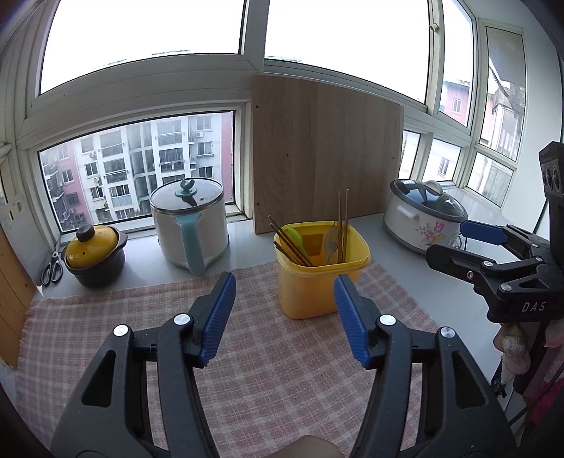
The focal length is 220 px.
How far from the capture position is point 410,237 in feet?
1.749

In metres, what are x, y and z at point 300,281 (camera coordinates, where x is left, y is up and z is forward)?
(-0.024, -0.083, 0.297)

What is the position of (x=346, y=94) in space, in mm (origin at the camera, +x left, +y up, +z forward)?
(-184, 369, 528)

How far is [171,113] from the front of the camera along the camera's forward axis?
0.449m

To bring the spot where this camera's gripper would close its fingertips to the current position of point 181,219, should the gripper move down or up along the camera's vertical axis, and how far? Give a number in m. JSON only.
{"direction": "up", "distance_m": 0.040}

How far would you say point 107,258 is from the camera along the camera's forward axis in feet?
1.103

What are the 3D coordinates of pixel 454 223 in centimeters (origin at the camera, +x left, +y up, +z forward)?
(-46.5, -0.4, 45.5)

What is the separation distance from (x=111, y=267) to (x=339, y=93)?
0.725 metres

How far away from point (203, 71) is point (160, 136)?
0.212 m

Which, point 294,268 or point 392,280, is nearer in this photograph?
point 294,268

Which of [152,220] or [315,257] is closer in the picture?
[315,257]

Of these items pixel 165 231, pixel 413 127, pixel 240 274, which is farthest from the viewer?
pixel 413 127

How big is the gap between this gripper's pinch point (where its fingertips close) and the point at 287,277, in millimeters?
188

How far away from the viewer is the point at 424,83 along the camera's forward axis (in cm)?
74.5

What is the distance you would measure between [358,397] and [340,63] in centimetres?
88.1

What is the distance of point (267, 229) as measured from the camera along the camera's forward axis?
0.597 meters

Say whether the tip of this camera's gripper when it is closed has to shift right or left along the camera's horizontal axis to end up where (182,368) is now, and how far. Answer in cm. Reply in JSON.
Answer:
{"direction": "left", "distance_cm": 3.3}

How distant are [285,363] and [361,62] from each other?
2.983ft

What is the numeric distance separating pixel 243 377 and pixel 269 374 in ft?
0.132

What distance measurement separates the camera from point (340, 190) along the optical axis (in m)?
0.644

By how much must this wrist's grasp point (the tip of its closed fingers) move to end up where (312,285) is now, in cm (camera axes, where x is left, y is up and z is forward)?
(-4.2, -5.6, 17.2)

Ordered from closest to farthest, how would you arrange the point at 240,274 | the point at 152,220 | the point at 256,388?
the point at 256,388
the point at 240,274
the point at 152,220

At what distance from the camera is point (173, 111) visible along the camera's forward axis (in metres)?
0.437

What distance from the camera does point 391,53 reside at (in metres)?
0.609

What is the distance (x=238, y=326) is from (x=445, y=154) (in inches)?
61.44

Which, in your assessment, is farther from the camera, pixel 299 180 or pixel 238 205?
pixel 238 205

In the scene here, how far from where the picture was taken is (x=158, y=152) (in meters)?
0.506
